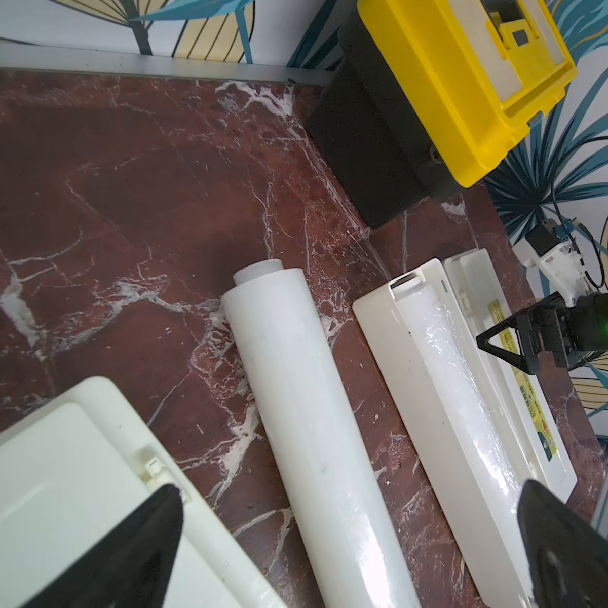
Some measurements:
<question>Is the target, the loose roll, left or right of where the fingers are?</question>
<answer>left</answer>
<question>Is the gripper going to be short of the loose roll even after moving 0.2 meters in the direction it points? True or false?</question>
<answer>false</answer>
